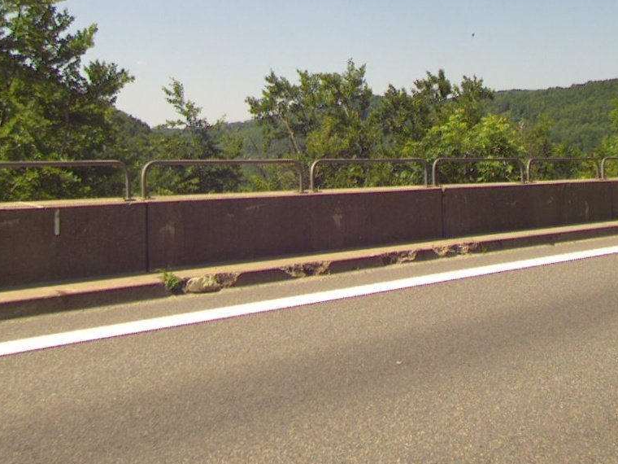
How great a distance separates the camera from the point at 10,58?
568 inches

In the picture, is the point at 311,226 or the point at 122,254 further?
the point at 311,226

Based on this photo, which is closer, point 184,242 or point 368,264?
point 184,242

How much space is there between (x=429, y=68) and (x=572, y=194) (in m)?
9.00

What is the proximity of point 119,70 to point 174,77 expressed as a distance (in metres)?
1.73

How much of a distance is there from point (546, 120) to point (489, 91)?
7143 millimetres

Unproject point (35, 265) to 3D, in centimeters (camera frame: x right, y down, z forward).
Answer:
(-257, 30, 749)

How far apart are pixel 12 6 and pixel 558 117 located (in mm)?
19966

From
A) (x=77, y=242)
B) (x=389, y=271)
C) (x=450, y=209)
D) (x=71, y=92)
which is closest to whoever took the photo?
(x=77, y=242)

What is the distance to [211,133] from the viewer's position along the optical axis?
56.6 ft

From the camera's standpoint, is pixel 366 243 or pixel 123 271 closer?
pixel 123 271

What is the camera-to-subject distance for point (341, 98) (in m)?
22.1

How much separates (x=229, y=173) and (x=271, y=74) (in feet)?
14.5

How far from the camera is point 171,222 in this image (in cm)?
850

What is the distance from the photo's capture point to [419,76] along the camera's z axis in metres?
22.2

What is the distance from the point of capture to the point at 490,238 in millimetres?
11458

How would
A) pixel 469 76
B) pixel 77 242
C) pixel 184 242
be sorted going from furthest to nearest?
pixel 469 76 > pixel 184 242 > pixel 77 242

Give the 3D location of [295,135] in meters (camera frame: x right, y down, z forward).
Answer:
(-0.31, -2.11, 18.23)

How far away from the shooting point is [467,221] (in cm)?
1211

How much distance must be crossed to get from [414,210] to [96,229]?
4.93 m

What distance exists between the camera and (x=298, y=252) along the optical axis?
32.0 feet

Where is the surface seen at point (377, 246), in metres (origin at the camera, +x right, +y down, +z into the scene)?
(0.86, 0.16, 10.42)

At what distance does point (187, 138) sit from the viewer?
17.4m
